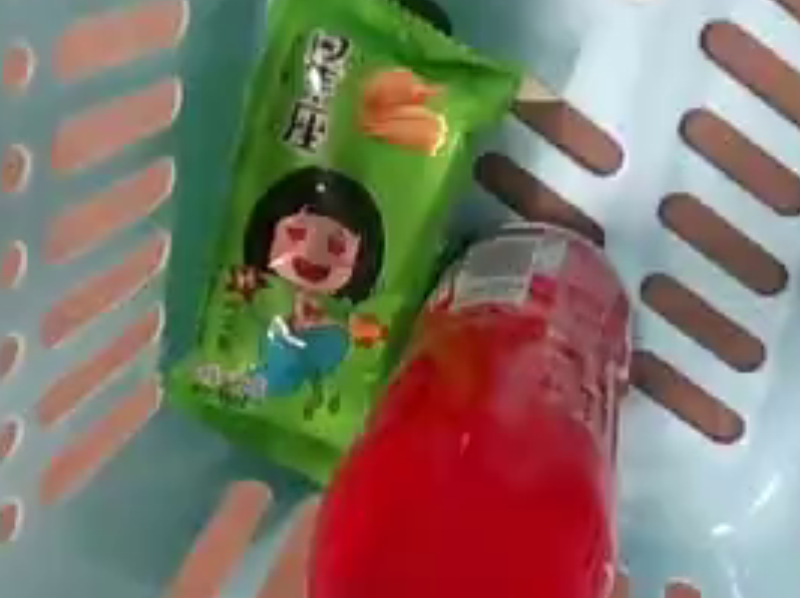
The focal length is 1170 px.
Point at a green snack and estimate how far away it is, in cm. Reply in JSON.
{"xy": [371, 106], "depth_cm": 25.6}
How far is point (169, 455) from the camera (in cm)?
29.0
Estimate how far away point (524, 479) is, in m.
0.192
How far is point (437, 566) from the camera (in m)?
0.173
